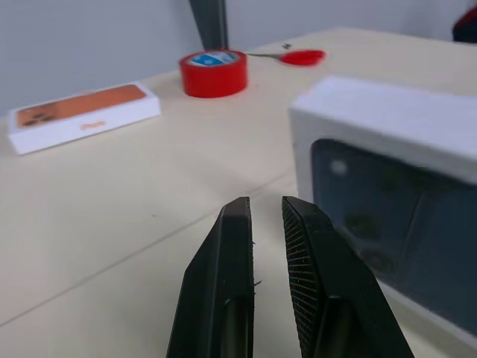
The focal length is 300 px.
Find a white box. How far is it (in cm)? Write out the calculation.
Location: (42, 126)
Edge pixels: (9, 134), (156, 97)
Size in pixels = √((156 - 9)² + (134 - 97)²) = 152 px
True size ≈ 18.5 cm
Distance from the camera = focal length · true size / size in pixels = 300 · 18.5 / 152 = 36.5 cm
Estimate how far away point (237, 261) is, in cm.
6.4
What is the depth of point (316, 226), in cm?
7.3
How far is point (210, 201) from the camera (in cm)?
26.3
